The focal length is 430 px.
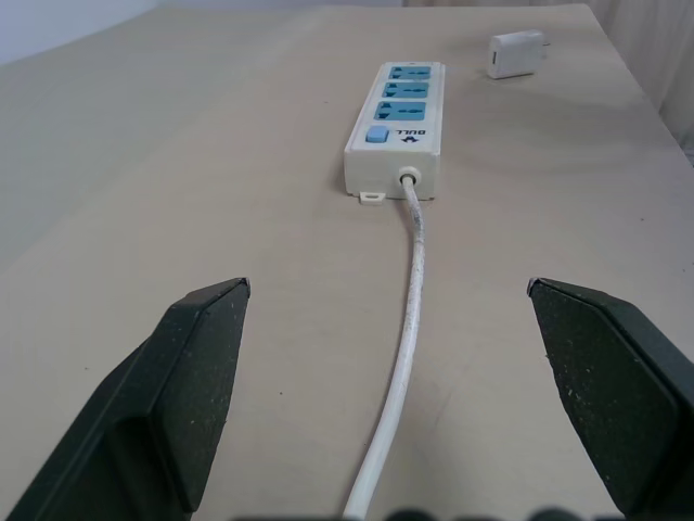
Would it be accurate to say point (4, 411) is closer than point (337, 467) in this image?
No

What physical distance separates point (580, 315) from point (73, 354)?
7.90 inches

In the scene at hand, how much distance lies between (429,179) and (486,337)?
10.7 cm

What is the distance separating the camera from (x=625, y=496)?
0.068 meters

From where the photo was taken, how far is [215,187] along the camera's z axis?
289mm

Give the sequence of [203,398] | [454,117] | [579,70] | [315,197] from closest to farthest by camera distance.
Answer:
[203,398]
[315,197]
[454,117]
[579,70]

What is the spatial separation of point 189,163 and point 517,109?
268 mm

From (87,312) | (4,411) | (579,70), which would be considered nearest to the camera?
(4,411)

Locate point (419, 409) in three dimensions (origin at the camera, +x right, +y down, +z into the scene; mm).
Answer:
(26, 53, 154)

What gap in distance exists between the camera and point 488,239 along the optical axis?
0.743 ft

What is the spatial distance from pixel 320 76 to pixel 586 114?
258 mm

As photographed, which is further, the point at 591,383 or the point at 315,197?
the point at 315,197

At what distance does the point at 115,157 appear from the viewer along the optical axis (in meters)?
0.336

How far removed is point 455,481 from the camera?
13.4 cm

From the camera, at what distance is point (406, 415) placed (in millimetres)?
153

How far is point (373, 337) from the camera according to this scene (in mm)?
181

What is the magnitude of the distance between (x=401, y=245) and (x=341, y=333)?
6.6 centimetres

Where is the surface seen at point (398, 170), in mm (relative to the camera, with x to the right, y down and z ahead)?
(30, -53, 247)

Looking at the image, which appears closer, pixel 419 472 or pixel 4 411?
pixel 419 472

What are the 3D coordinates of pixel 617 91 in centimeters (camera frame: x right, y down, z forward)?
(23.7, -15.0, 37.1)

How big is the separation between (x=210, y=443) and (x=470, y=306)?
0.139m

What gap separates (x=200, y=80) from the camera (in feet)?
1.539

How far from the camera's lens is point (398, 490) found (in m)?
0.134
